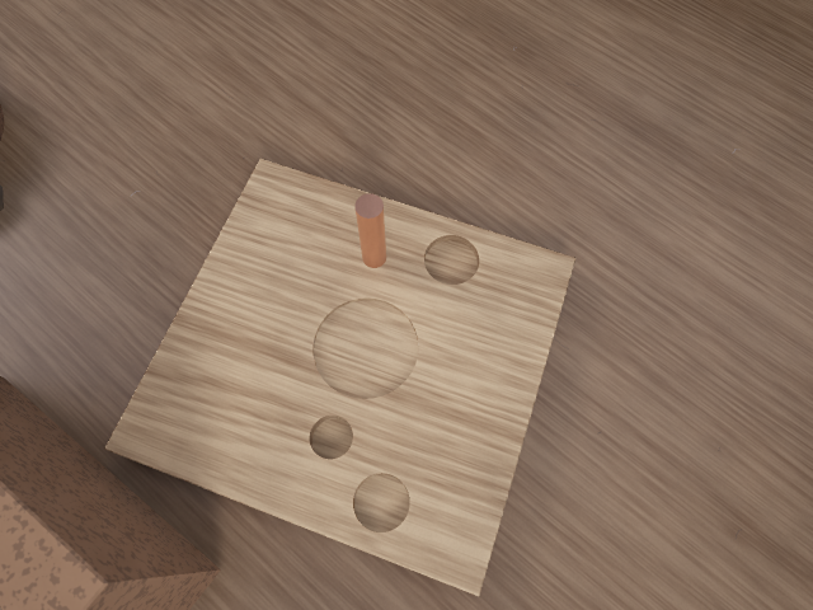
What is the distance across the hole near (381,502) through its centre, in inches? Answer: about 1 inch
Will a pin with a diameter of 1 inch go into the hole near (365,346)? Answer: yes
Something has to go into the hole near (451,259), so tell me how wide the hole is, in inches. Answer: about 1 inch
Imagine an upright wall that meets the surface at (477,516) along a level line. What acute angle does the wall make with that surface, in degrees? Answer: about 90°
